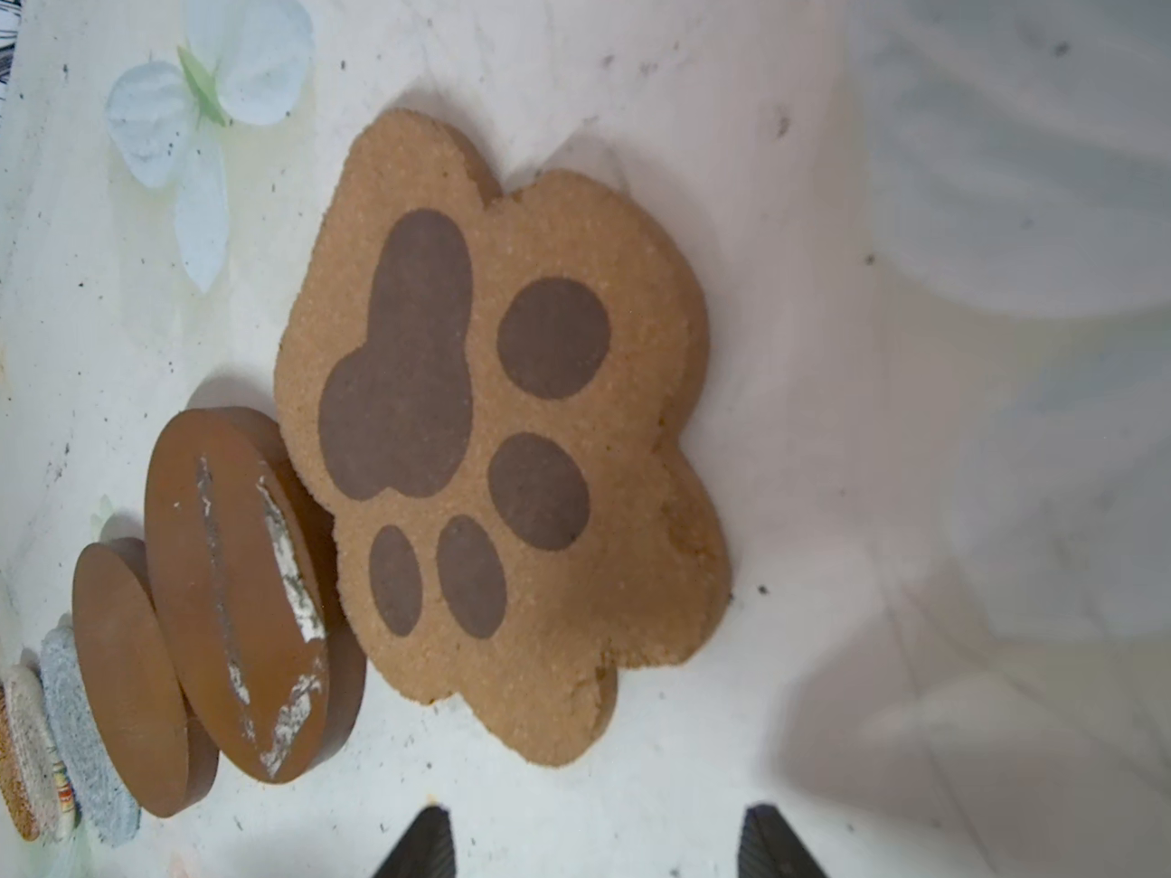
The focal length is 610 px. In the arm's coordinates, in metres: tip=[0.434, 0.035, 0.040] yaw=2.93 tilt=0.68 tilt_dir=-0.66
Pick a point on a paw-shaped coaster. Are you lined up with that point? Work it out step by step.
Paw-shaped coaster: pixel (495, 345)
Where the gripper would land if lowered straight down: (668, 756)
Gap right in the picture ≈ -0.035 m
Gap up in the picture ≈ 0.071 m
Picture right, in the arm's axes = (cos(yaw), sin(yaw)) = (cos(2.93), sin(2.93)) = (-0.978, 0.210)
Picture up, in the arm's axes = (-sin(yaw), cos(yaw)) = (-0.210, -0.978)
Move = gap right * picture right + gap up * picture up = -0.035 * (-0.978, 0.210) + 0.071 * (-0.210, -0.978) = (0.019, -0.077) m
Goal = tip + move = (0.434, 0.035) + (0.019, -0.077) = (0.453, -0.042) m
Length of the move = sqrt(0.019^2 + (-0.077)^2) = 0.079 m
Lined up (within 0.02 m)? 0.079 >= 0.02, so no
